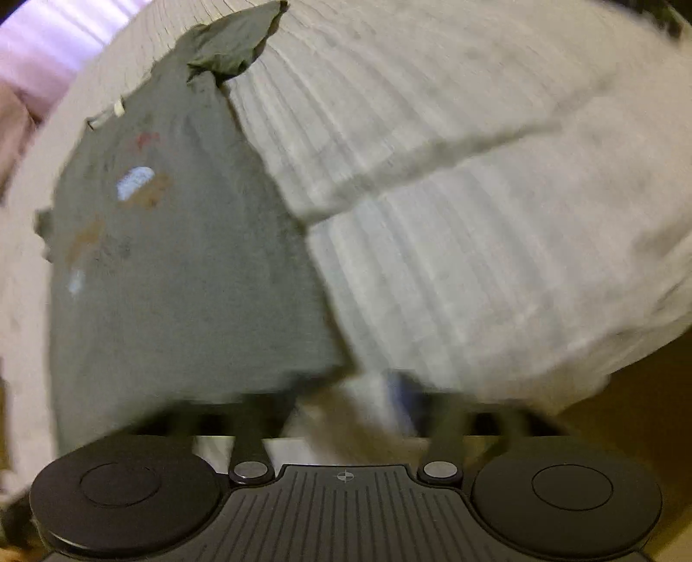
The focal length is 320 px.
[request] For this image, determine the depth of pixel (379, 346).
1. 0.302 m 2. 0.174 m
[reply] 2
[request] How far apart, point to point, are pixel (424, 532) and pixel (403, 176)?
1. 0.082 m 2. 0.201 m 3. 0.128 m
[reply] 2
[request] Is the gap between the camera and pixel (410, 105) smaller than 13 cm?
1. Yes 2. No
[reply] 2
